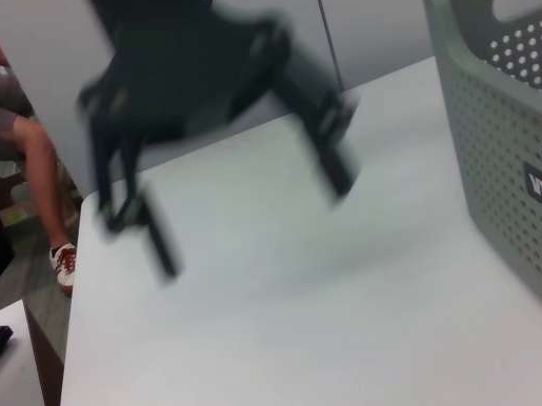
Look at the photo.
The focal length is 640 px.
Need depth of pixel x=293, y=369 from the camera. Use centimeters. 42.2
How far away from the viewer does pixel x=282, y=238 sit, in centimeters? 55.3
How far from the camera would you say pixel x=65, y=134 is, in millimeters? 836
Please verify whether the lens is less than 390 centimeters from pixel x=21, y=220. yes
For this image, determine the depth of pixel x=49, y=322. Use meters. 1.832
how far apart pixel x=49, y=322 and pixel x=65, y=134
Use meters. 1.147
